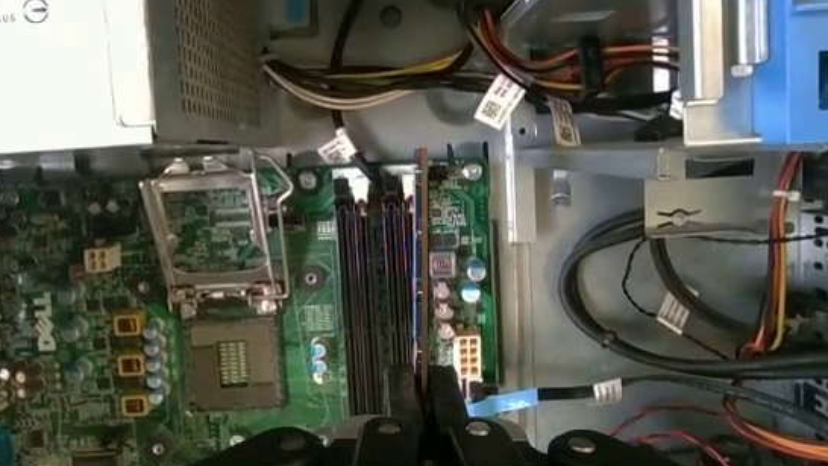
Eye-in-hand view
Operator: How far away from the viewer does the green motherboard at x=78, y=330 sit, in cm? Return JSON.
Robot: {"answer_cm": 26.7}
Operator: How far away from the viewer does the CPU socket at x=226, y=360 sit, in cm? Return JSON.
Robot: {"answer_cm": 26.9}
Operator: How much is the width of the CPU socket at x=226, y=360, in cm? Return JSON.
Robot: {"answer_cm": 4.0}
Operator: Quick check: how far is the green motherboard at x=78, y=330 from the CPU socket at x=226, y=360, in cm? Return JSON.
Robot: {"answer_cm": 6.8}
